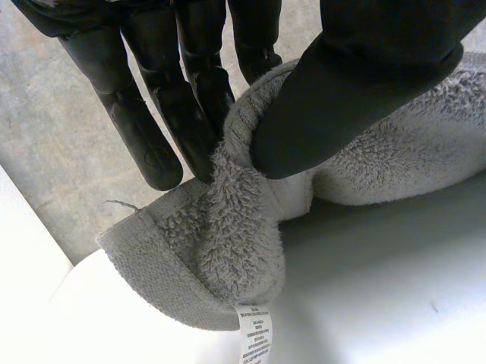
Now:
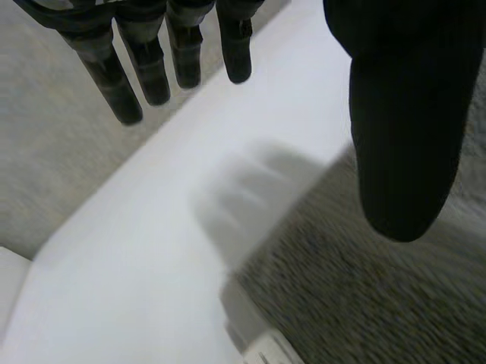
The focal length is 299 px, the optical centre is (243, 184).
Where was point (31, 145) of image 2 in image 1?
[113, 177]
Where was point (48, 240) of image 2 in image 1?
[93, 253]
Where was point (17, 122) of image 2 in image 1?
[112, 158]
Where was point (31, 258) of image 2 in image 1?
[74, 265]
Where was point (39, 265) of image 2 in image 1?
[80, 270]
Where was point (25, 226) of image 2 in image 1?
[81, 236]
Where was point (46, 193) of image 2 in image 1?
[107, 215]
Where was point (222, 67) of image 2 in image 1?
hidden
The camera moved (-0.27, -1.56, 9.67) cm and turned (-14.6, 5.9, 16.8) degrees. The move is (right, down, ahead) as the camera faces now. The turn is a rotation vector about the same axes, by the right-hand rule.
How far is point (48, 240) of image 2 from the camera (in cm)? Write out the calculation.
Match in image 1: (93, 253)
Lens distortion: small
With the camera's turn undone = (93, 253) rotated by (14.6, -5.9, -16.8) degrees = (77, 223)
Disparity in x = 77 - 48 = 29 px
Pixels from centre = 77 - 243 = -166 px
Depth = (focal length * move right - pixels from centre * move ahead) / disparity = (299 * (-0.27) - (-166) * 9.67) / 29 = (-80.73 - (-1605.22)) / 29 = 1524.49 / 29 = 52.6 cm
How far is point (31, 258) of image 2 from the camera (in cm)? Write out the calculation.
Match in image 1: (74, 265)
Lens distortion: small
With the camera's turn undone = (74, 265) rotated by (14.6, -5.9, -16.8) degrees = (63, 240)
Disparity in x = 63 - 31 = 32 px
Pixels from centre = 63 - 243 = -180 px
Depth = (focal length * move right - pixels from centre * move ahead) / disparity = (299 * (-0.27) - (-180) * 9.67) / 32 = (-80.73 - (-1740.6)) / 32 = 1659.87 / 32 = 51.9 cm
